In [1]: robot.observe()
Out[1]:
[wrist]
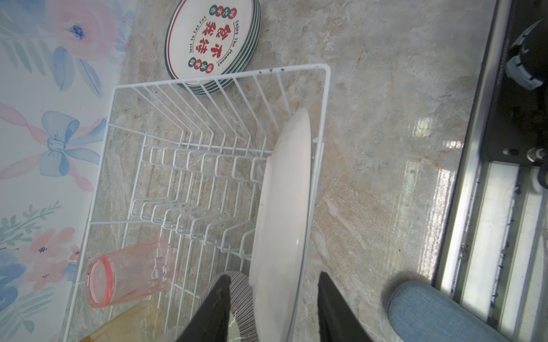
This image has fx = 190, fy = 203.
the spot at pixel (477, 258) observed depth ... 20 cm
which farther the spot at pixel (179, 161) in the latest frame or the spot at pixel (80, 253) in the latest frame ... the spot at pixel (80, 253) in the latest frame
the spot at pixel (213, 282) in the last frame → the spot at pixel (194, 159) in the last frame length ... 21 cm
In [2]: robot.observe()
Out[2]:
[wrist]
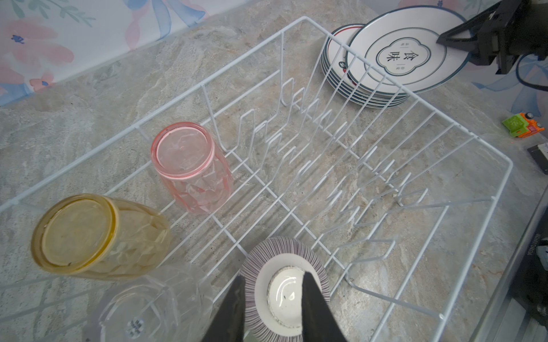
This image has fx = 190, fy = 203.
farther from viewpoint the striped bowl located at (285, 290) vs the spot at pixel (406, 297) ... the spot at pixel (406, 297)
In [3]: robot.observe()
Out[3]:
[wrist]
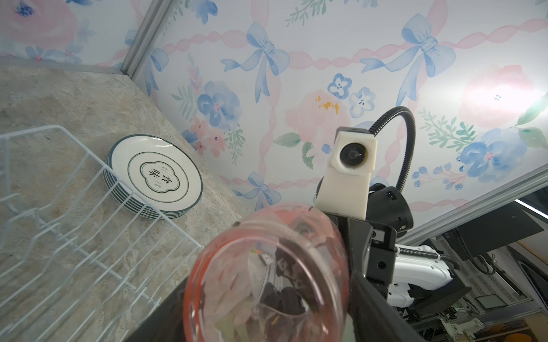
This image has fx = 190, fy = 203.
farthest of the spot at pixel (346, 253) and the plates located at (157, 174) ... the plates located at (157, 174)
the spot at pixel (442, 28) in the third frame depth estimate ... 45 cm
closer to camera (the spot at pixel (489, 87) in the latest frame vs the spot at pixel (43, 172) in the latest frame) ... the spot at pixel (43, 172) in the latest frame
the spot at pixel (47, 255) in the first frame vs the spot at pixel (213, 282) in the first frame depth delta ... 21 cm
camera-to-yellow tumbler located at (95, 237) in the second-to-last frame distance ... 16 cm
